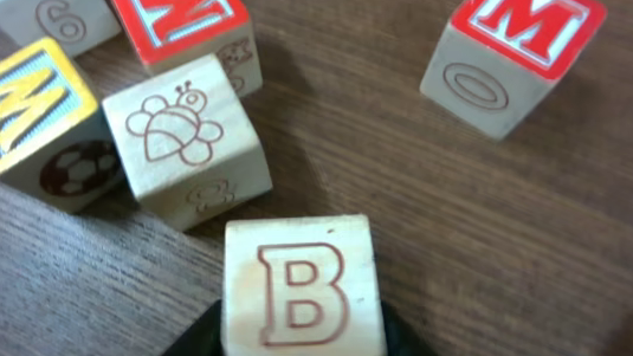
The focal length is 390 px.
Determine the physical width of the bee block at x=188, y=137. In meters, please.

approximately 0.030 meters

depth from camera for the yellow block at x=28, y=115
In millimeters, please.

approximately 90 millimeters

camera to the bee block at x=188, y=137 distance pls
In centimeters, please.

approximately 8.8 centimeters

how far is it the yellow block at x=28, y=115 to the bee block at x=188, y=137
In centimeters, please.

approximately 4.0 centimeters

